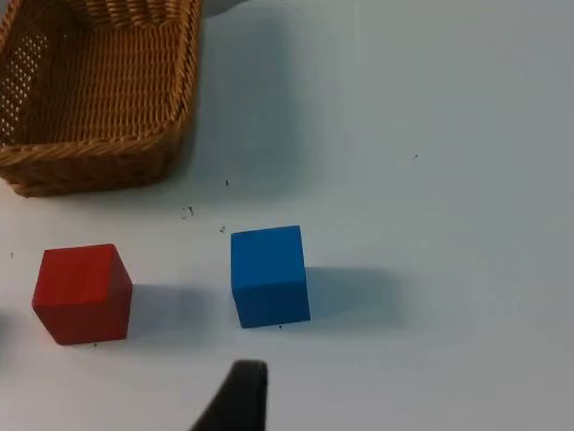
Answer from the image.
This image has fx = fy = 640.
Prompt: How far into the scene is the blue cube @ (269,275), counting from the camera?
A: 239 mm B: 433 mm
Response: B: 433 mm

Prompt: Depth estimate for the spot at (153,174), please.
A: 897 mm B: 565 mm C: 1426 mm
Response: B: 565 mm

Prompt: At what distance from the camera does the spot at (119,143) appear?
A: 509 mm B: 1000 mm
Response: A: 509 mm

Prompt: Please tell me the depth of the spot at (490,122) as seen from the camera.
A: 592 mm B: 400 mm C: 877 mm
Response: A: 592 mm

